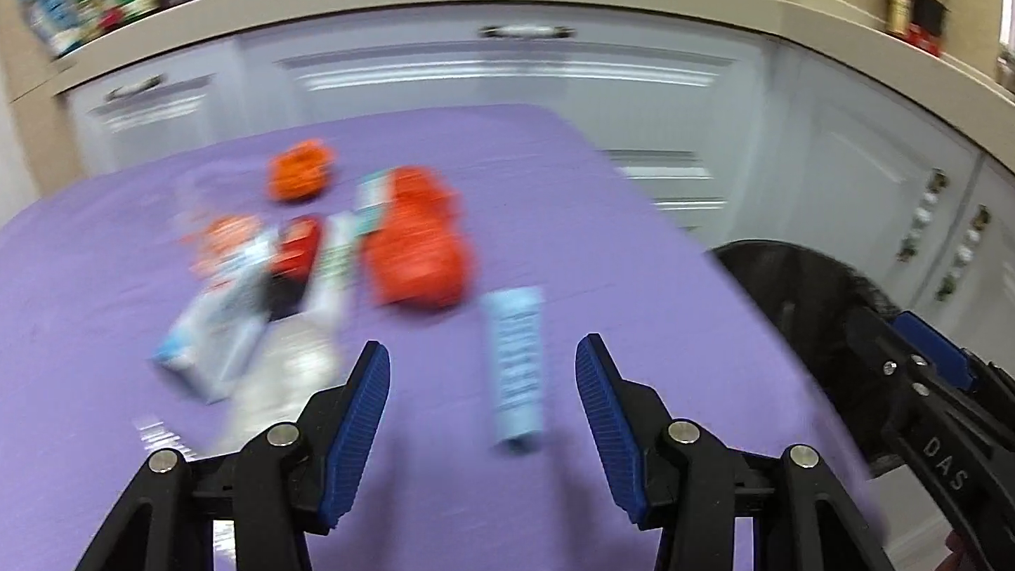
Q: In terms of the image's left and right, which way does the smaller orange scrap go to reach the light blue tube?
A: right
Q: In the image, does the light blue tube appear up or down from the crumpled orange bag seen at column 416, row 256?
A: down
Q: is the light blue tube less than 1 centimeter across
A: no
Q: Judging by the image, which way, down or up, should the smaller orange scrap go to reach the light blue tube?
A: down
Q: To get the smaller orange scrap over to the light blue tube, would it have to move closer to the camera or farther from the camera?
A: closer
